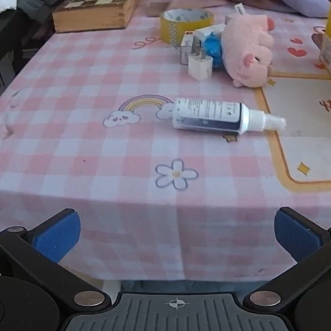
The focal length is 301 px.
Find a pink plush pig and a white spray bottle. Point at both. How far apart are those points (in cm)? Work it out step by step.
Pink plush pig: at (248, 54), depth ≈ 35.4 cm
White spray bottle: at (220, 118), depth ≈ 30.2 cm
Offset across the image ≈ 9.4 cm
Depth offset = 35.4 − 30.2 = 5.2 cm
Distance = √(offset across the image² + depth offset²) = √(9.4² + 5.2²) = 10.7 cm
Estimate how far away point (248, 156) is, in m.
0.299
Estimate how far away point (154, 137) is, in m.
0.320
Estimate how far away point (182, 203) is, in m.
0.259
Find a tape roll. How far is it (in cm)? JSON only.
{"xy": [186, 24], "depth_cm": 45.0}
